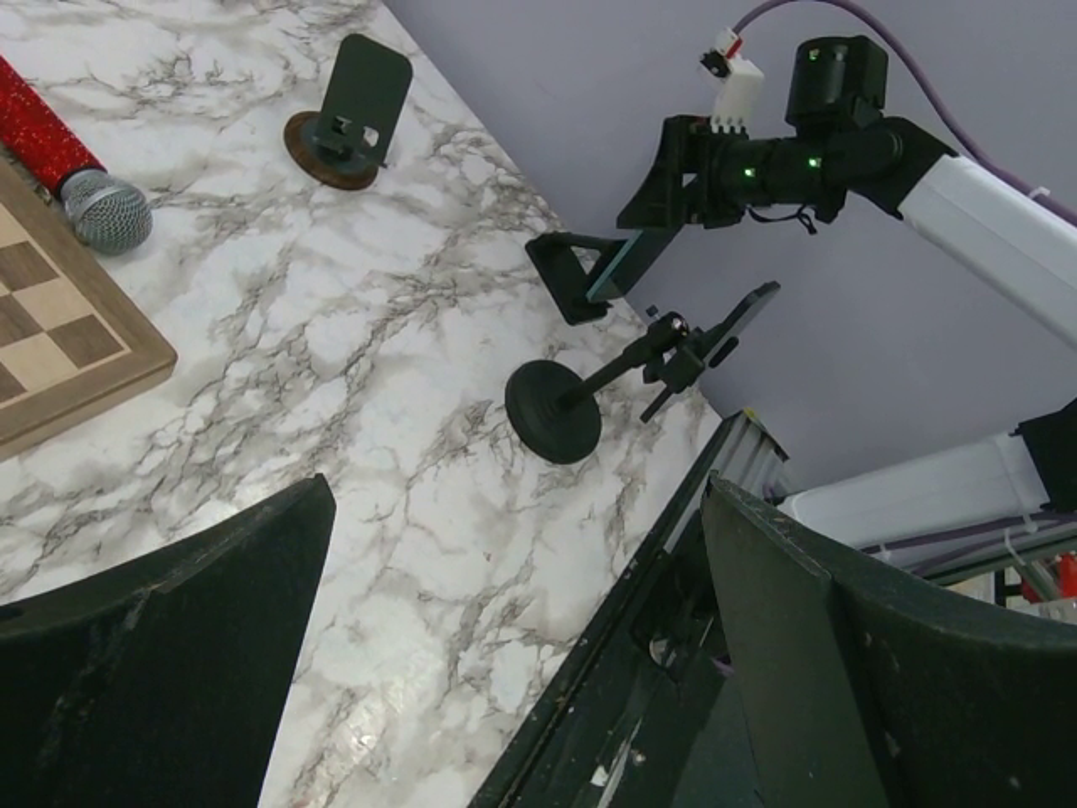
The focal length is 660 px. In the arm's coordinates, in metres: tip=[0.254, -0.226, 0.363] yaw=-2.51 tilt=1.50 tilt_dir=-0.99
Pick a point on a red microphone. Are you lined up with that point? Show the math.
Red microphone: pixel (106, 209)
Going straight down, the gripper lands at: (196, 722)
Gap right in the picture ≈ -0.150 m
Gap up in the picture ≈ 0.296 m
Picture right, in the arm's axes = (cos(yaw), sin(yaw)) = (cos(-2.51), sin(-2.51)) = (-0.807, -0.590)
Picture up, in the arm's axes = (-sin(yaw), cos(yaw)) = (0.590, -0.807)
Move = gap right × picture right + gap up × picture up = -0.150 × (-0.807, -0.590) + 0.296 × (0.590, -0.807) = (0.296, -0.150) m
Target = tip + move = (0.254, -0.226) + (0.296, -0.150) = (0.550, -0.376) m
Distance to move = √(0.296² + (-0.150)²) = 0.332 m
Lined up (within 0.02 m)? 0.332 ≥ 0.02, so no
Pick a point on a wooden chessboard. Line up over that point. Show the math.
Wooden chessboard: pixel (79, 349)
Going straight down, the gripper lands at: (196, 722)
Gap right in the picture ≈ -0.132 m
Gap up in the picture ≈ 0.198 m
Picture right, in the arm's axes = (cos(yaw), sin(yaw)) = (cos(-2.51), sin(-2.51)) = (-0.807, -0.590)
Picture up, in the arm's axes = (-sin(yaw), cos(yaw)) = (0.590, -0.807)
Move = gap right × picture right + gap up × picture up = -0.132 × (-0.807, -0.590) + 0.198 × (0.590, -0.807) = (0.223, -0.082) m
Target = tip + move = (0.254, -0.226) + (0.223, -0.082) = (0.477, -0.308) m
Distance to move = √(0.223² + (-0.082)²) = 0.238 m
Lined up already (within 0.02 m)? 0.238 ≥ 0.02, so no
